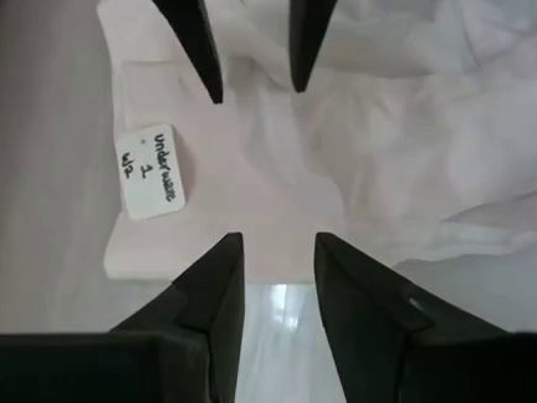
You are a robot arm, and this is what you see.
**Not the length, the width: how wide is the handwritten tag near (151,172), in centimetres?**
3

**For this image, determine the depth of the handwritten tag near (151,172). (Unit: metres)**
0.21

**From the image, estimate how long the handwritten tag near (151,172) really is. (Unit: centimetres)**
5

